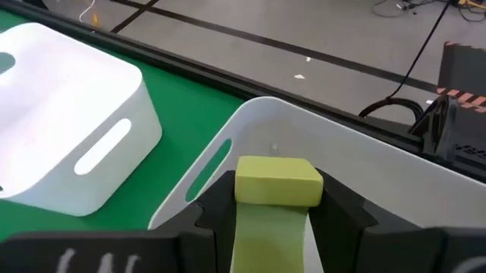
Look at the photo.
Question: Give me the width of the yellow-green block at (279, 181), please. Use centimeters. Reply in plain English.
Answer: Approximately 3.0 centimeters.

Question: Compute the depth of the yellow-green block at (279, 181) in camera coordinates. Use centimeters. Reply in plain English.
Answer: 8.4 centimeters.

